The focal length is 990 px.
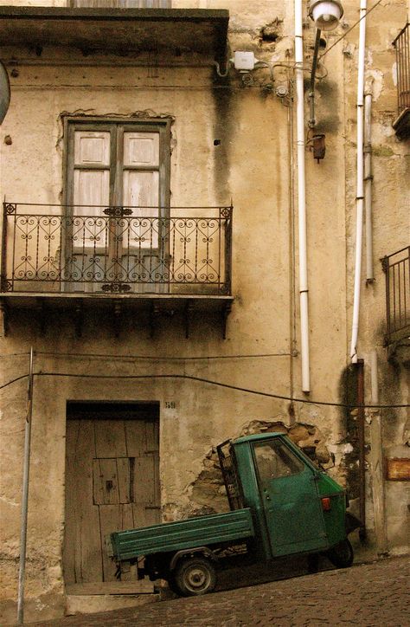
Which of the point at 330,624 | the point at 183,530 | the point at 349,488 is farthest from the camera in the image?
the point at 349,488

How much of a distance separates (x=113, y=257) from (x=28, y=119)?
2111mm

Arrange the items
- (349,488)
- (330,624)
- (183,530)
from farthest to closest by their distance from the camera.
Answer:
(349,488) → (183,530) → (330,624)

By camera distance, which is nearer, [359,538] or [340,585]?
[340,585]

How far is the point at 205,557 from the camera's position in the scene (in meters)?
10.2

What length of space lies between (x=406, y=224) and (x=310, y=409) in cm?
267

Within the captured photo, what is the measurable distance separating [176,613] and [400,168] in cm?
645

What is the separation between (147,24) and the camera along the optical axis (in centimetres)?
1212

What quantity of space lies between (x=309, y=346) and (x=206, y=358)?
1.27 metres

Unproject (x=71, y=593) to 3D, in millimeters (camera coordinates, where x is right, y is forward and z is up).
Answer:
(-1562, 11539, -3270)

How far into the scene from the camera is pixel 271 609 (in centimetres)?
895

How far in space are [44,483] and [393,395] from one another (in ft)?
14.3

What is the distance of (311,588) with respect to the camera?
9547mm

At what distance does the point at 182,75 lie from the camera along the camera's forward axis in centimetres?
1276

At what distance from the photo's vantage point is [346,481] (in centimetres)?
1191

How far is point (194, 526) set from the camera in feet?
33.2

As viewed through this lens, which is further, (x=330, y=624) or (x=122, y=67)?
(x=122, y=67)

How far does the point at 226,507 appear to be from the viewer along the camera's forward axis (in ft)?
38.9

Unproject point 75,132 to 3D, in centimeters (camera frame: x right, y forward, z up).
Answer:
(-166, 1264, 231)

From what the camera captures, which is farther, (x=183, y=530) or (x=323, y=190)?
(x=323, y=190)

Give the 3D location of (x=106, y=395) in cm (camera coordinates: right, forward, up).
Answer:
(-119, 1202, -99)

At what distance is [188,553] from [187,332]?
3007 millimetres

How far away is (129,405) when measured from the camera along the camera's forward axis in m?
12.3
